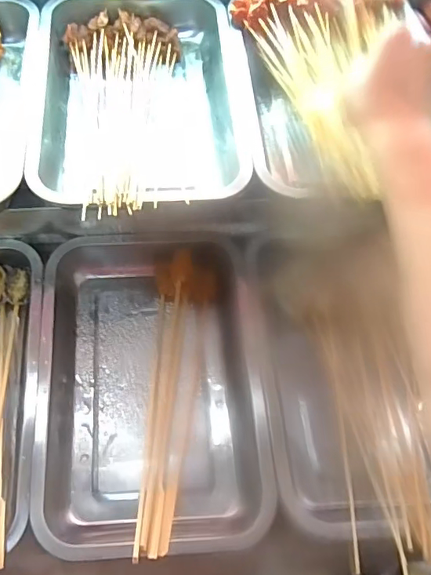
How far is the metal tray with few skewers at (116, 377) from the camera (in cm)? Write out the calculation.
Edges: (178, 232), (176, 554)
Real span ~ 33.2 cm
Span in pixels = sqrt((178 - 176)**2 + (554 - 232)**2) = 322 px
Focal length ~ 490 px
Distance = focal length * real span / span in pixels = 490 * 33.2 / 322 = 50.5 cm
